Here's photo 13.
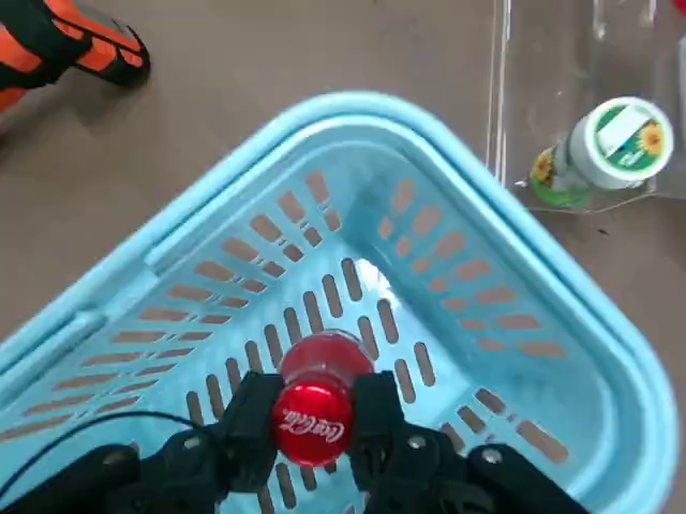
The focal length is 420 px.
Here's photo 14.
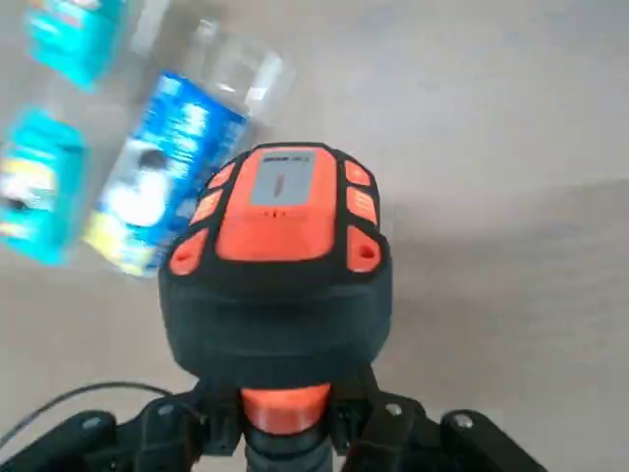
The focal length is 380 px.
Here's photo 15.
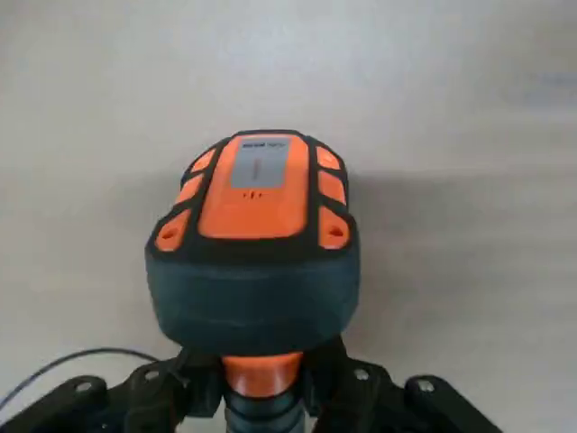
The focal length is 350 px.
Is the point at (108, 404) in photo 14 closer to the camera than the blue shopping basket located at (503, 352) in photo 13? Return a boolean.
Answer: false
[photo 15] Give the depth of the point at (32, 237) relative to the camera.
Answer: 7.9 inches
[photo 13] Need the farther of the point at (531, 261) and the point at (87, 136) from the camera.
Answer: the point at (87, 136)
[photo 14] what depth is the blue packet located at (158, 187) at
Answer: 13.1 inches
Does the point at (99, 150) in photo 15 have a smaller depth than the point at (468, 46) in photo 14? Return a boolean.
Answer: true
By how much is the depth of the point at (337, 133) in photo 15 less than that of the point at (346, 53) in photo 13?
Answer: 8.2 inches
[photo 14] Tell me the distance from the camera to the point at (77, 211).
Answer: 13.4 inches
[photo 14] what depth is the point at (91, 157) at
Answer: 13.9 inches
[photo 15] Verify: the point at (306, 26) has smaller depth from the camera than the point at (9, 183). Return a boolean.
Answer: true
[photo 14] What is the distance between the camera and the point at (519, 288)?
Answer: 14.6 inches
